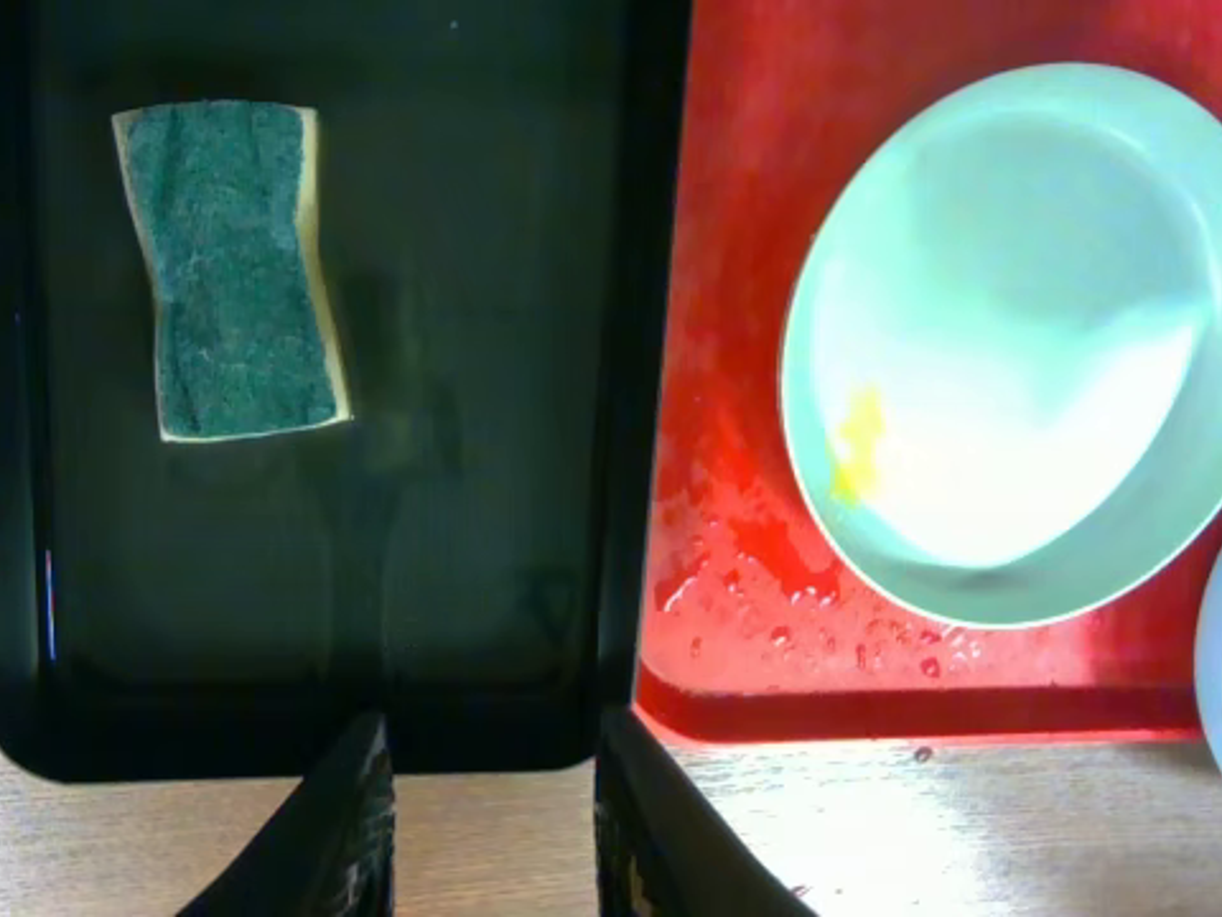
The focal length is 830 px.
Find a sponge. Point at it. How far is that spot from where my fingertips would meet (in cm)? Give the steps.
Where the fingertips would meet: at (492, 753), depth ≈ 9.5 cm
Sponge: at (220, 156), depth ≈ 21.9 cm
Ahead = object depth − fingertip depth = 21.9 − 9.5 = 12.4 cm
Right of the fingertips ≈ -7.4 cm
Down from the fingertips ≈ -11.5 cm
Straight-line distance = √(ahead² + right² + down²) = √(12.4² + (-7.4)² + (-11.5)²) = 18.5 cm
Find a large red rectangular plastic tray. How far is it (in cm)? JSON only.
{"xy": [785, 661], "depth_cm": 30.3}
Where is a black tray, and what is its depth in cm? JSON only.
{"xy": [235, 589], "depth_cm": 26.8}
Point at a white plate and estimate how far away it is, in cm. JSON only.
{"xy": [1045, 291], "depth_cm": 29.0}
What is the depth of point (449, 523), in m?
0.275
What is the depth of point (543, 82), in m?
0.254
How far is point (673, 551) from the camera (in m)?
0.289
